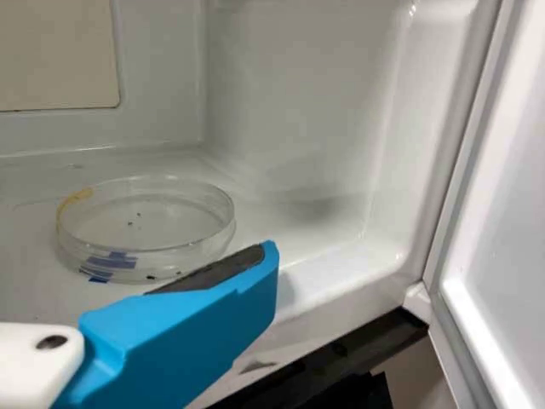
Depth to the point at (x=499, y=369), please.
a) 53 cm b) 14 cm c) 34 cm d) 22 cm
Answer: b
For this image, determine the depth of the point at (x=456, y=71).
a) 3 cm b) 16 cm c) 7 cm d) 2 cm
Answer: b
please estimate depth for the point at (x=322, y=353)
a) 12 cm b) 26 cm c) 18 cm
Answer: c
Under 10 cm from the camera, the point at (x=475, y=313)?
a) Yes b) No
Answer: b
How far away does the point at (x=422, y=155) sit from the point where this was shot?
a) 18 cm b) 10 cm c) 5 cm
Answer: a
What is the true 3D distance from the point at (x=322, y=353) to the point at (x=474, y=73)?
a) 14 cm b) 8 cm c) 5 cm
Answer: a
